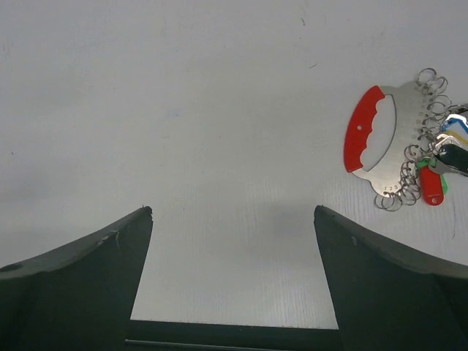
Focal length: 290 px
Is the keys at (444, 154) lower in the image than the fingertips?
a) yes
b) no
b) no
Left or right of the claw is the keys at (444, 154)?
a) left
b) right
b) right
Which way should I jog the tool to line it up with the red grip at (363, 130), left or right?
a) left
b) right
b) right
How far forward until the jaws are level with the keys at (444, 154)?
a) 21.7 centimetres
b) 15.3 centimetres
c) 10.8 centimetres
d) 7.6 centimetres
b) 15.3 centimetres
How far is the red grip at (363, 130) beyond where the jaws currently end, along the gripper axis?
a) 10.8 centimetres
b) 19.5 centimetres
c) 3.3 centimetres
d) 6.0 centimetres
b) 19.5 centimetres
